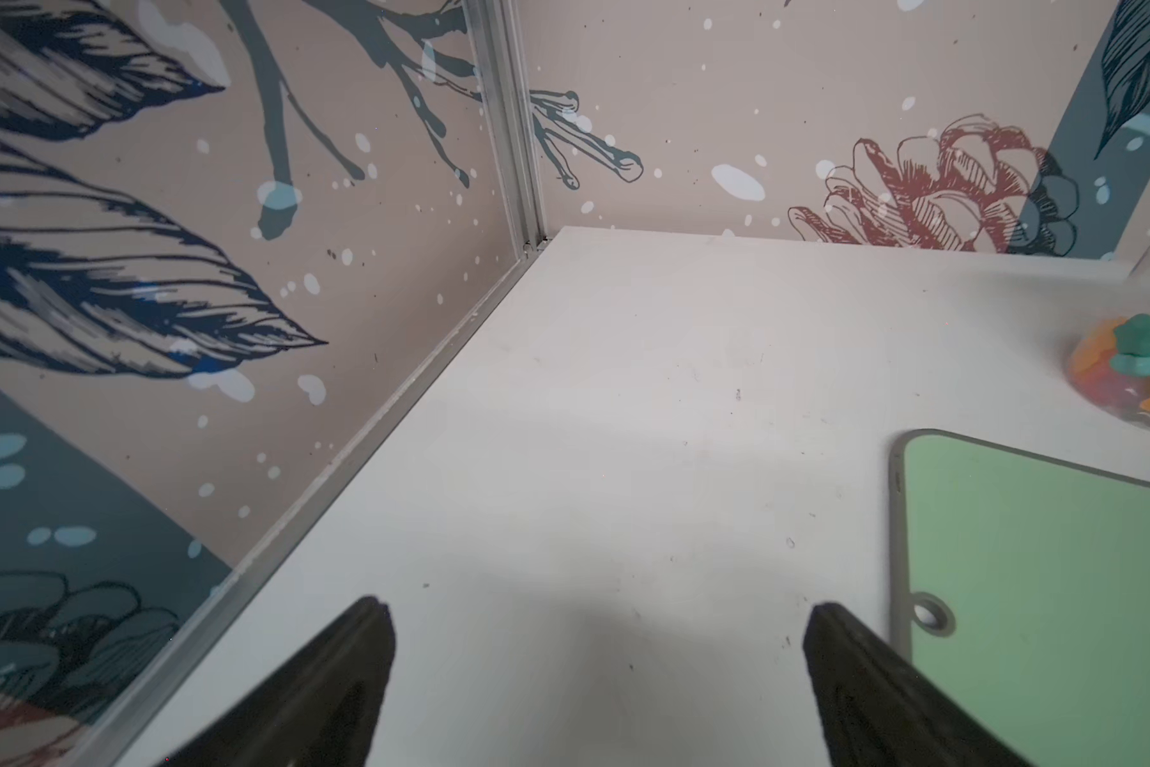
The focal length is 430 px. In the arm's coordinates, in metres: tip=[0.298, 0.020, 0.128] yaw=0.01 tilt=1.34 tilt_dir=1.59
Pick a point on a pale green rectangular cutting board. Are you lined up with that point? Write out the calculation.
Pale green rectangular cutting board: pixel (1068, 560)
Going straight down, the gripper lands at: (627, 757)
Gap right in the image ≈ 0.218 m
Gap up in the image ≈ 0.065 m
Image right, in the arm's axes = (cos(yaw), sin(yaw)) = (cos(0.01), sin(0.01)) = (1.000, 0.010)
Image up, in the arm's axes = (-sin(yaw), cos(yaw)) = (-0.010, 1.000)
Move = gap right × image right + gap up × image up = 0.218 × (1.000, 0.010) + 0.065 × (-0.010, 1.000) = (0.217, 0.067) m
Target = tip + move = (0.298, 0.020) + (0.217, 0.067) = (0.515, 0.087) m
Length of the move = √(0.217² + 0.067²) = 0.227 m
Lined up (within 0.02 m)? 0.227 ≥ 0.02, so no
